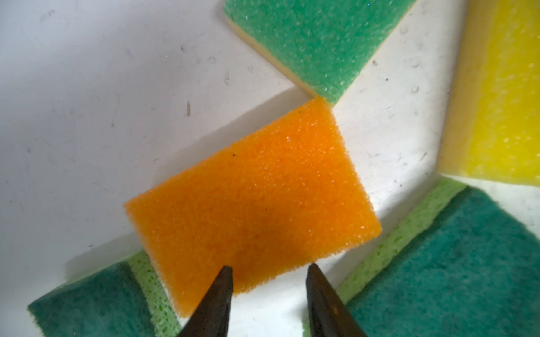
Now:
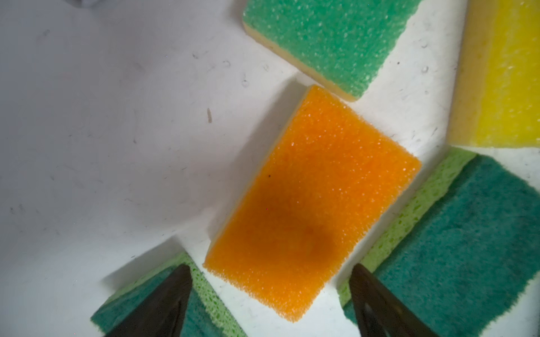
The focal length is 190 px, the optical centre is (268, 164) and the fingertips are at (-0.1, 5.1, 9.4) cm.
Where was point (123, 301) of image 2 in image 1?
[64, 292]
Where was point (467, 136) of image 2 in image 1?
[457, 165]
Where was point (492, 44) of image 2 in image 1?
[485, 68]
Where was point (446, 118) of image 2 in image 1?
[436, 144]
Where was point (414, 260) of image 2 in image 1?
[388, 300]
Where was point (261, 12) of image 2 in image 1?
[241, 5]
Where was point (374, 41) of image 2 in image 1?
[351, 46]
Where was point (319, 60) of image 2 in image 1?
[294, 59]
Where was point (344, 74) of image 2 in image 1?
[318, 76]
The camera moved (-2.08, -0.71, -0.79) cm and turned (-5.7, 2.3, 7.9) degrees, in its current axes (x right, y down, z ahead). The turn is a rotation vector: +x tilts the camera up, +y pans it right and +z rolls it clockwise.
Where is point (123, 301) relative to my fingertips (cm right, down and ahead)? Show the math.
Match in image 1: (64, 292)
Lens distortion: small
Without the rotation = (64, 292) rotated by (5.7, -2.3, -7.9) degrees = (80, 297)
Parallax in x = 80 - 123 = -43 px
Pixels from centre = 80 - 268 = -188 px
Depth = (focal length * move right - pixels from centre * move ahead) / parallax = (190 * (-2.08) - (-188) * (-0.79)) / (-43) = (-395.2 - 148.52) / (-43) = -543.72 / (-43) = 12.6 cm
Right of the camera: about -9.6 cm
Down from the camera: about 8.5 cm
From the fingertips = (right, down, depth) - fingertips = (-9.6, 8.5, 12.6) - (-0.1, 5.1, 9.4) = (-9.5, 3.4, 3.2) cm
If I closed now, would that point be between the fingertips? no
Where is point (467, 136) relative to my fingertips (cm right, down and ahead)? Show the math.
Match in image 1: (457, 165)
Lens distortion: small
Without the rotation = (457, 165) rotated by (5.7, -2.3, -7.9) degrees = (441, 122)
Parallax in x = 441 - 467 = -26 px
Pixels from centre = 441 - 268 = 173 px
Depth = (focal length * move right - pixels from centre * move ahead) / parallax = (190 * (-2.08) - 173 * (-0.79)) / (-26) = (-395.2 - (-136.67)) / (-26) = -258.53 / (-26) = 9.9 cm
Right of the camera: about 10.4 cm
Down from the camera: about -1.3 cm
From the fingertips = (right, down, depth) - fingertips = (10.4, -1.3, 9.9) - (-0.1, 5.1, 9.4) = (10.5, -6.4, 0.5) cm
If I closed now, would that point be between the fingertips? no
